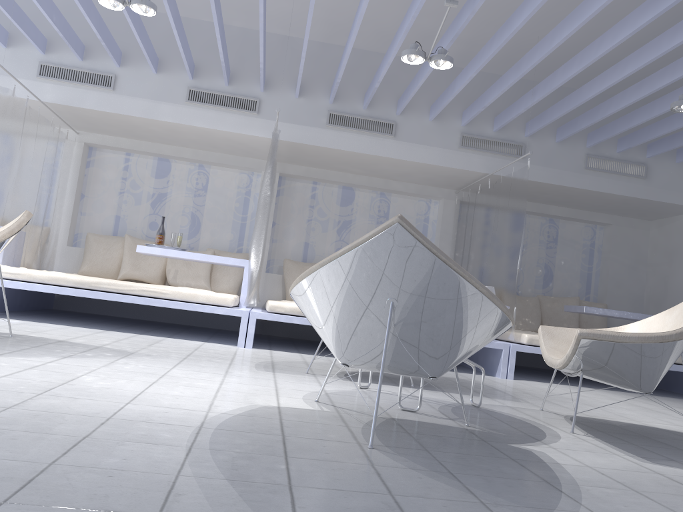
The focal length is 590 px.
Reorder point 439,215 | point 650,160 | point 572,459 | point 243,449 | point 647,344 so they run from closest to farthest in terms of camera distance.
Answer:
point 243,449, point 572,459, point 647,344, point 650,160, point 439,215

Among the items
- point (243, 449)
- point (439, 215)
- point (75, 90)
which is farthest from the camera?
point (439, 215)

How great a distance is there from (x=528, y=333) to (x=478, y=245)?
1120mm

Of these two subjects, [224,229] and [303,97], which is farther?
[224,229]

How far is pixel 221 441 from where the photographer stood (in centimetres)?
171

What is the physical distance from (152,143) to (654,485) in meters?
6.14

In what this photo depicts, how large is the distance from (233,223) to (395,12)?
9.99 ft

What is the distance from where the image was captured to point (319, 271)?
212 centimetres

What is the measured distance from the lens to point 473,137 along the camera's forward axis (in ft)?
20.2

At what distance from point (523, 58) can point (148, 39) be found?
3.26 meters

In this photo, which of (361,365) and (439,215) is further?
(439,215)

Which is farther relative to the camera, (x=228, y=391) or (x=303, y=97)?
(x=303, y=97)

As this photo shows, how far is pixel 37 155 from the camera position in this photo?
5630 millimetres

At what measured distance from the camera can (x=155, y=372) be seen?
285 centimetres

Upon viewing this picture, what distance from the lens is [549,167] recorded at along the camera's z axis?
20.6ft

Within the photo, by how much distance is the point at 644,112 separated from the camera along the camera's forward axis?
5.40 metres

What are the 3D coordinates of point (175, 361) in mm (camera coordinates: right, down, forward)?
(-942, 598, 3348)

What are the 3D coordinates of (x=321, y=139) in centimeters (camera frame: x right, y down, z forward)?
(-21, -118, 597)

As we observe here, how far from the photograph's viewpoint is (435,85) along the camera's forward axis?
6.17 meters

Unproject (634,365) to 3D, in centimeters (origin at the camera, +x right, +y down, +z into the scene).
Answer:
(131, 49, 264)

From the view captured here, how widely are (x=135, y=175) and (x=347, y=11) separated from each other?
317 cm

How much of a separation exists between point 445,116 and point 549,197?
1700 millimetres

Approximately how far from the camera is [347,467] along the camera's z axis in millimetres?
1609
